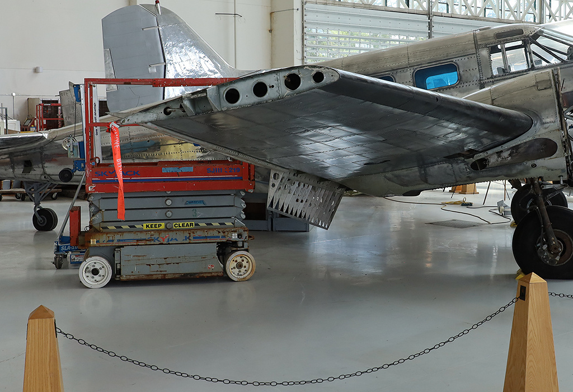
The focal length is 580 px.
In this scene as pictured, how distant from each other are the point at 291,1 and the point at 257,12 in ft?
4.99

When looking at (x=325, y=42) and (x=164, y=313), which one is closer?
(x=164, y=313)

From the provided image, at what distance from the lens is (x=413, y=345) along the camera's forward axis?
175 inches

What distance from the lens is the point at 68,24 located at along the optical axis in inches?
794

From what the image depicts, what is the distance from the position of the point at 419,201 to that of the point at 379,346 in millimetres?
10228

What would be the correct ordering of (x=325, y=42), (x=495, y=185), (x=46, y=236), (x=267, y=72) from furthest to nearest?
(x=325, y=42) → (x=495, y=185) → (x=46, y=236) → (x=267, y=72)

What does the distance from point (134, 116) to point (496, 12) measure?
1050 inches

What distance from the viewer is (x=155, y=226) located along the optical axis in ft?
20.6

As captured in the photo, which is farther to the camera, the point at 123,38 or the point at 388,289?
the point at 123,38

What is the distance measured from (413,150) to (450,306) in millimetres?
1515

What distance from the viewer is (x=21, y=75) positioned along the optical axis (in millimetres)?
19879

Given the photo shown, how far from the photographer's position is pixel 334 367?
3.99 metres

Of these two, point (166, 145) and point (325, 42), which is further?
point (325, 42)

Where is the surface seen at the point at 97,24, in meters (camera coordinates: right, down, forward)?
(-6.82, -6.16, 20.57)

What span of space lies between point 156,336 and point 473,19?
24844mm

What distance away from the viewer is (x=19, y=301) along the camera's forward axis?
578cm

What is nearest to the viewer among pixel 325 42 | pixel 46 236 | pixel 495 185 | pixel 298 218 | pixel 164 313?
pixel 164 313

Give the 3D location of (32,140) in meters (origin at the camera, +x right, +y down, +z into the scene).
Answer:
(-4.11, -0.90, 9.34)

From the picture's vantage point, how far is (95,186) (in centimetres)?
607

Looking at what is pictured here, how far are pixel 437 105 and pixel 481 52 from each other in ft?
11.4

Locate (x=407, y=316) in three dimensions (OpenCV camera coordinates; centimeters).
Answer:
(108, 107, 519)

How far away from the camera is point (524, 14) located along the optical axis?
27.1 meters

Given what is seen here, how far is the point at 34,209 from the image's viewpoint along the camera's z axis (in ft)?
37.1
